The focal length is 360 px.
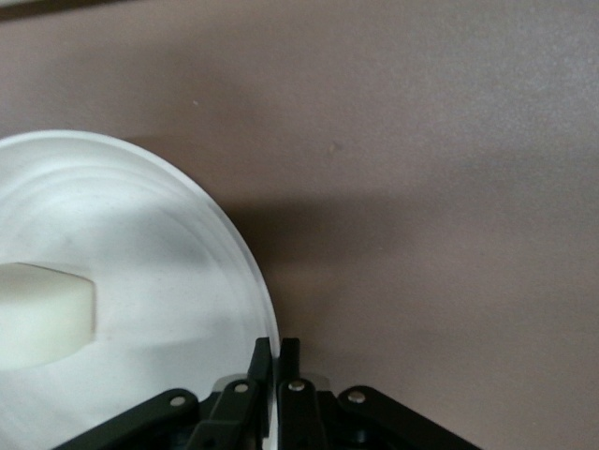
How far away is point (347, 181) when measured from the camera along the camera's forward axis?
0.148 m

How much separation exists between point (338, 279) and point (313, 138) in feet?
0.199

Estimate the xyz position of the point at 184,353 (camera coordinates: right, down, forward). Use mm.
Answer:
(-58, 63, 178)

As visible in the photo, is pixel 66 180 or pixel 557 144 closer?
pixel 557 144

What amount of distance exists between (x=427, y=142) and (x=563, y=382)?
0.112 meters

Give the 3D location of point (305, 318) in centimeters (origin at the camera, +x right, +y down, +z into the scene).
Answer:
(0.2, 4.1, 16.3)

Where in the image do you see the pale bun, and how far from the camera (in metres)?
(37, 314), 0.156 metres

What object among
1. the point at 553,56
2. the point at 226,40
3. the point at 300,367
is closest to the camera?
the point at 553,56

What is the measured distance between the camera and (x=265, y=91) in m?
0.148

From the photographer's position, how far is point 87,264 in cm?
17.4

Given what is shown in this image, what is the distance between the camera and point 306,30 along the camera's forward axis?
141 millimetres

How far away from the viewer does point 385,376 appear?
0.161 m

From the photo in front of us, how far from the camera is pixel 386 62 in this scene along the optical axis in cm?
13.7

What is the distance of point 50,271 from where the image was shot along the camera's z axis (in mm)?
175

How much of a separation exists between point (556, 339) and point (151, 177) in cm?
18.1

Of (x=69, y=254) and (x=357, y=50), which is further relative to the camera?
(x=69, y=254)

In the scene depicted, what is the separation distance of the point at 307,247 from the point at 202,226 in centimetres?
4.7

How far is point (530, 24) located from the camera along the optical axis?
126 mm
